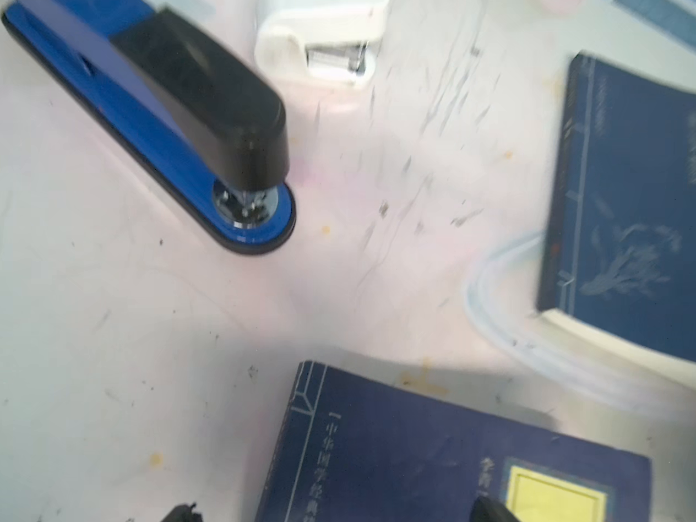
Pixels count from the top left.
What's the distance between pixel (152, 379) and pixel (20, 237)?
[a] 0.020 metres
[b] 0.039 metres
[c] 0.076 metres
[c] 0.076 metres
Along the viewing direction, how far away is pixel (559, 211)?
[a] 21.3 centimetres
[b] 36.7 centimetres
[a] 21.3 centimetres
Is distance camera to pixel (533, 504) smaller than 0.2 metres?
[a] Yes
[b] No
[a] Yes
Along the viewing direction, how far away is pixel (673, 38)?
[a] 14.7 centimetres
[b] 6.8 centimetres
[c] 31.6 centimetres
[c] 31.6 centimetres
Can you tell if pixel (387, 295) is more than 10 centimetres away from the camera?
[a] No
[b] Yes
[b] Yes
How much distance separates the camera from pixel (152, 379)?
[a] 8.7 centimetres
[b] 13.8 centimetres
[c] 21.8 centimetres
[b] 13.8 centimetres
